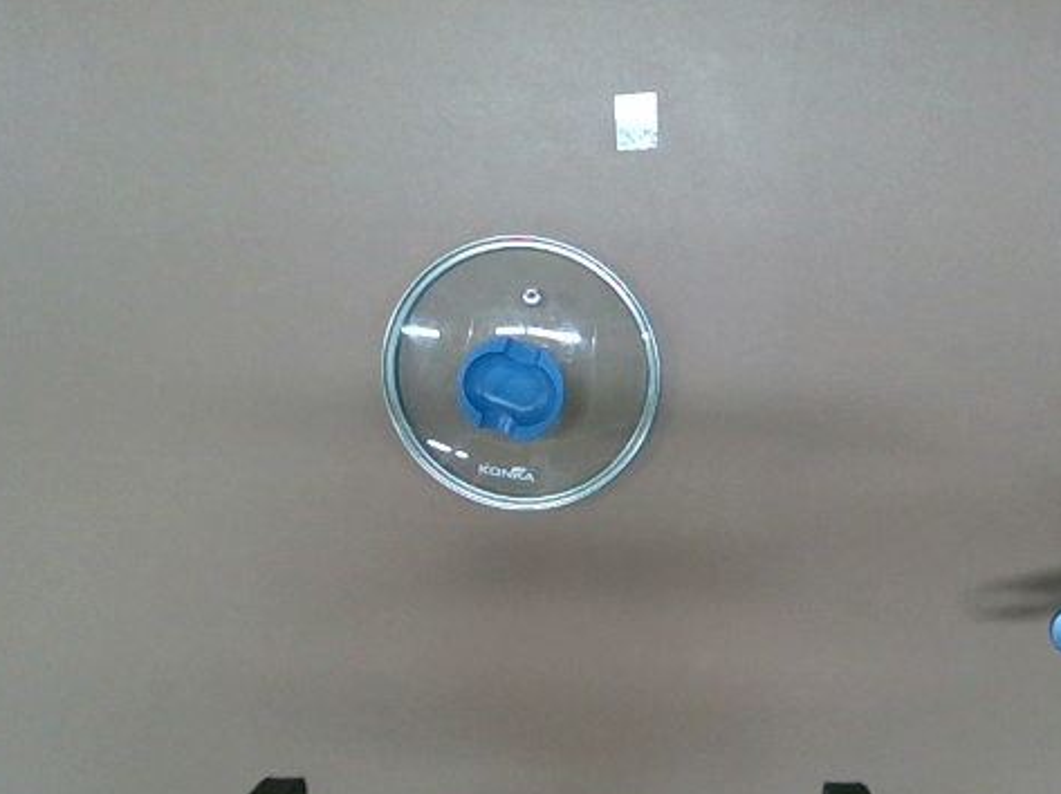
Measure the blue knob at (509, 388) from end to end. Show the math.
Physical size ≈ 6.1 cm
Edges: (461, 371), (561, 406)
Size in pixels = √((561 − 461)² + (406 − 371)²) = 106 px
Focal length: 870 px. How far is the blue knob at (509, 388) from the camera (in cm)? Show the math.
Distance from the camera = focal length × physical size ÷ size in pixels = 870 × 6.1 ÷ 106 = 50.1 cm
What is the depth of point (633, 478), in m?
0.56
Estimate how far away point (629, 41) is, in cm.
49.3
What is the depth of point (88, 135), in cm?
50.6
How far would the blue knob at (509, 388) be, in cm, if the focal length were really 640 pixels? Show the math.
Distance from the camera = focal length × physical size ÷ size in pixels = 640 × 6.1 ÷ 106 = 36.8 cm
